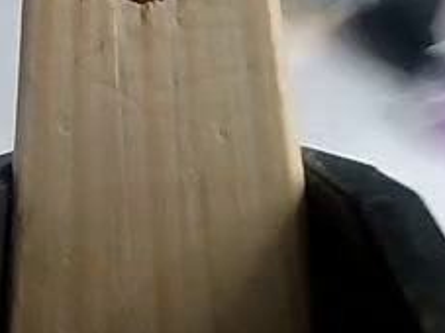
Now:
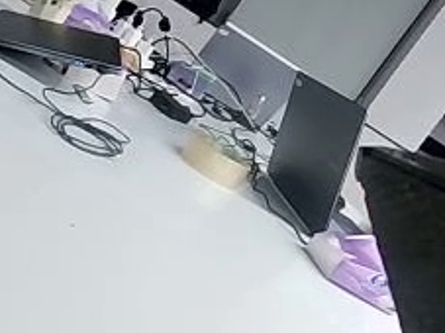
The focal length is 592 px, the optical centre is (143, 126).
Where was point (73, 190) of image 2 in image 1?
hidden
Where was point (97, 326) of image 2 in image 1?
hidden
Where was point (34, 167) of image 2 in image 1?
hidden
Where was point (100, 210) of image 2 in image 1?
hidden
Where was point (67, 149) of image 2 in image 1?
hidden
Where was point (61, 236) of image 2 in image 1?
hidden
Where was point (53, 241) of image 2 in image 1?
hidden
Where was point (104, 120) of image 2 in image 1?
out of view
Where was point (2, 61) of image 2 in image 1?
out of view
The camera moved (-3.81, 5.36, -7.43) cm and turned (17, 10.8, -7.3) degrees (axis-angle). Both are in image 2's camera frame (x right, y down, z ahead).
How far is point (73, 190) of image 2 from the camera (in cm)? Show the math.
Match in image 1: hidden, so can't triangulate
Estimated depth ≈ 56.1 cm
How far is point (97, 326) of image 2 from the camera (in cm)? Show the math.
Match in image 1: hidden, so can't triangulate
Estimated depth ≈ 38.2 cm
